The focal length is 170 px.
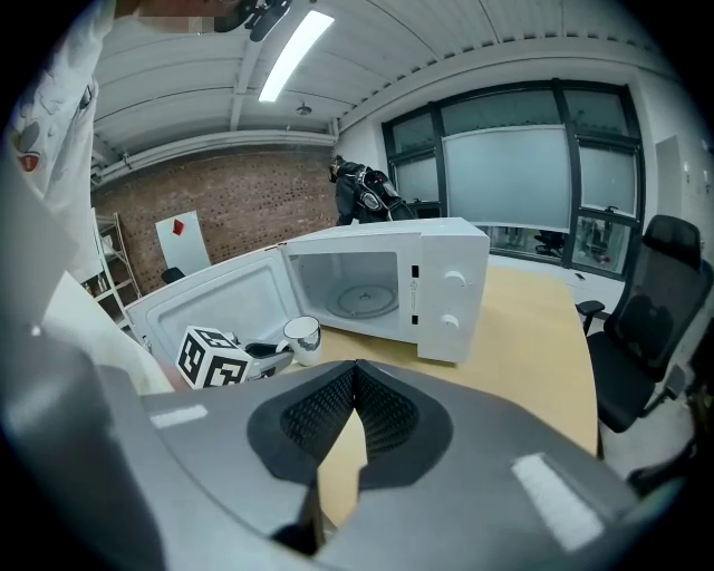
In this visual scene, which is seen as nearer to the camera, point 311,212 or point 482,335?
point 482,335

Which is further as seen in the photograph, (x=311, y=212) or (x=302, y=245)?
(x=311, y=212)

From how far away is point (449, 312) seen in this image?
25.2 cm

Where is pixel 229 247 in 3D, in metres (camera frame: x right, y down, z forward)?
(-2.094, -0.567, 2.331)

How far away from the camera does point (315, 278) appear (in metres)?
0.528

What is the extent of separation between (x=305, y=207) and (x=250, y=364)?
3.270 m

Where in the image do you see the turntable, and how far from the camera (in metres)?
[367,298], 0.510 metres

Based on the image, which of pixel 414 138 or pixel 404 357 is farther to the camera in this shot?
pixel 414 138

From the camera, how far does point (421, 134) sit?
201.1cm

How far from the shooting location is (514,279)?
1.782ft

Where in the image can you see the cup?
(300, 334)

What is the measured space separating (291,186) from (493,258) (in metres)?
3.411

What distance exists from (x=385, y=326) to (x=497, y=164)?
8.110ft

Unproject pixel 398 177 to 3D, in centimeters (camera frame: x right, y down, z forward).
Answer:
(69.2, -176.8, 256.4)

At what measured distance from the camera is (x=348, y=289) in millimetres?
587

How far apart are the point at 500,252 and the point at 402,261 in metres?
2.478

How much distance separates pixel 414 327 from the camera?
1.087ft

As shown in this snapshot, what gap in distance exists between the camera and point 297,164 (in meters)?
2.622

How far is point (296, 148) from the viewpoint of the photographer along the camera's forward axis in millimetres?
2505
